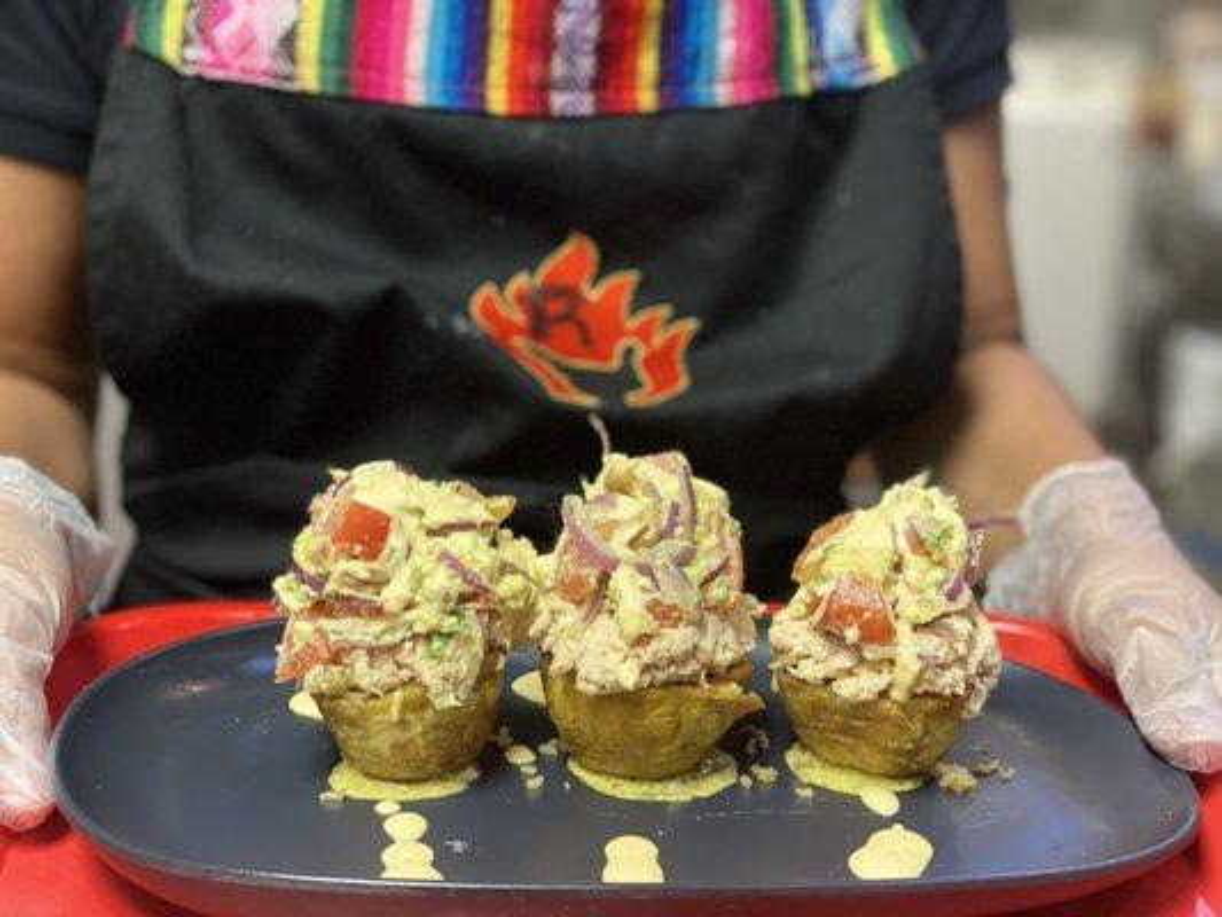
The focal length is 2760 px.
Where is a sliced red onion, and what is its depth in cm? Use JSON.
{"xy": [684, 487], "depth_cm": 76.0}
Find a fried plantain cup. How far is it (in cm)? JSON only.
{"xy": [647, 723], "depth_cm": 74.9}
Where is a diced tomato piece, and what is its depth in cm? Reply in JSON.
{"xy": [858, 610], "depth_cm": 75.5}
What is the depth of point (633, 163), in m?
0.93
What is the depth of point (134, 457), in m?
0.95
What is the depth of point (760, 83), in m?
0.94
